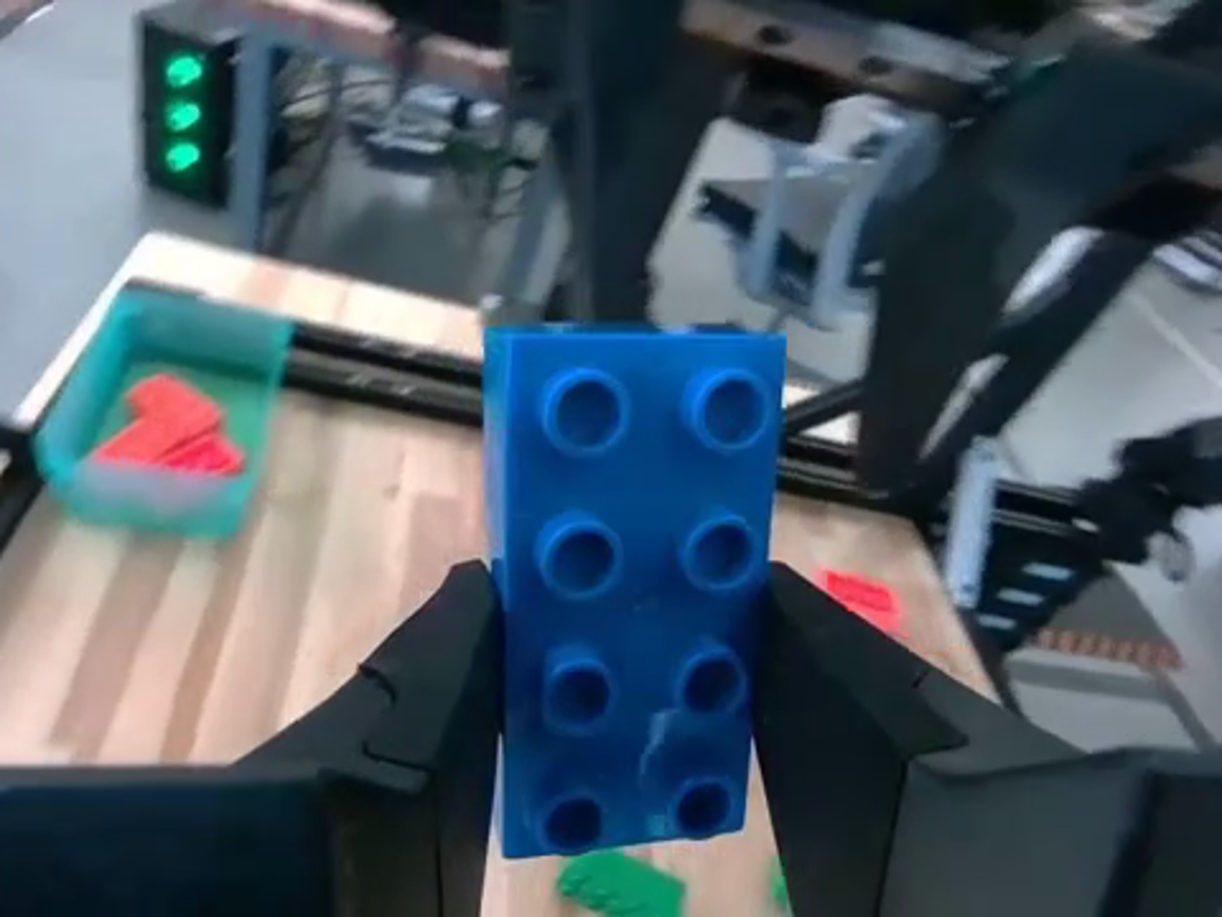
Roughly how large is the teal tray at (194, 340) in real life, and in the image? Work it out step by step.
Actual span ≈ 14.1 cm
Edge pixels: (62, 391), (268, 437)
Apparent span = √((268 − 62)² + (437 − 391)²) = 211 px
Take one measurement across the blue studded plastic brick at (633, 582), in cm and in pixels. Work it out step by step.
Actual span ≈ 6.4 cm
Edge pixels: (633, 332), (633, 841)
Apparent span = 841 − 332 = 509 px
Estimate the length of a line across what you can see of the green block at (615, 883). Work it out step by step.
Actual span ≈ 6.5 cm
Edge pixels: (558, 883), (681, 883)
Apparent span = 681 − 558 = 123 px
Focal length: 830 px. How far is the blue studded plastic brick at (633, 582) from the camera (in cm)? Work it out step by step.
Distance = focal length × actual span / apparent span = 830 × 6.4 / 509 = 10.4 cm
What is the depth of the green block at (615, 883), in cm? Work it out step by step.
Distance = focal length × actual span / apparent span = 830 × 6.5 / 123 = 43.9 cm
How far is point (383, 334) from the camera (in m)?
0.784
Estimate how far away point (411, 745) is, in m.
0.063
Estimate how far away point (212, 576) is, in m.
0.536
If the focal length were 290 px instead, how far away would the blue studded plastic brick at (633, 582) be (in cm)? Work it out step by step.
Distance = focal length × actual span / apparent span = 290 × 6.4 / 509 = 3.6 cm
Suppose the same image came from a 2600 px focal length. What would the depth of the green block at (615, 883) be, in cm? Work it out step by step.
Distance = focal length × actual span / apparent span = 2600 × 6.5 / 123 = 137.4 cm
